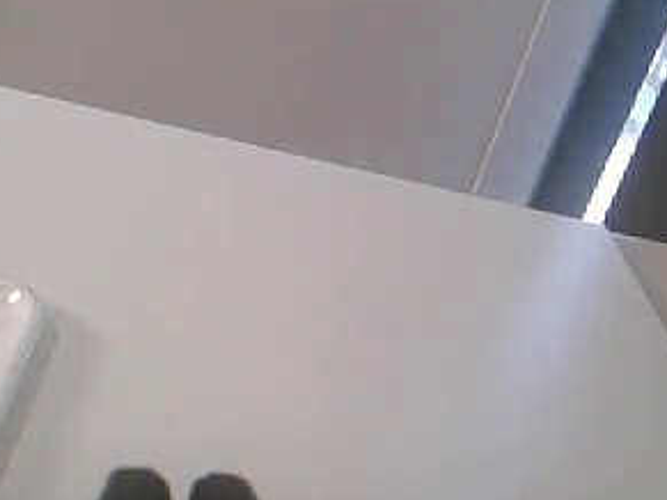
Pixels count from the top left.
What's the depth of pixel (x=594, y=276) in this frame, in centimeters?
Pixel (x=594, y=276) sits about 70.6 centimeters away.
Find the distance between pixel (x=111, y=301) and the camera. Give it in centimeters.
52.8 centimeters.
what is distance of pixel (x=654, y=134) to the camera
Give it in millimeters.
1118 millimeters from the camera.
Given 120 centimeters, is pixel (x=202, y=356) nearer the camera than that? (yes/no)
yes
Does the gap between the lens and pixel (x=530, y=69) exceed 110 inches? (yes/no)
no
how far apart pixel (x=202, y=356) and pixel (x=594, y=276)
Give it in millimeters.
Straight line: 293 millimeters.
